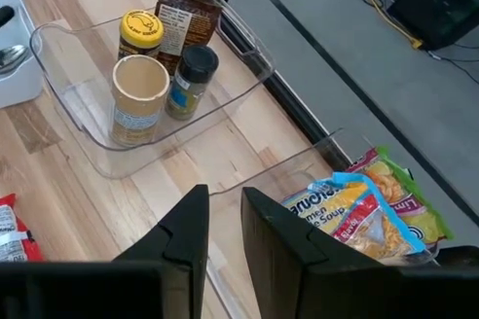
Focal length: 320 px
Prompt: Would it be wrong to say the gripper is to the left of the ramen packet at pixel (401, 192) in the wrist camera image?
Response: no

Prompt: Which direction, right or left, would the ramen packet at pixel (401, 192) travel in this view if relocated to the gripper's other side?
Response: left

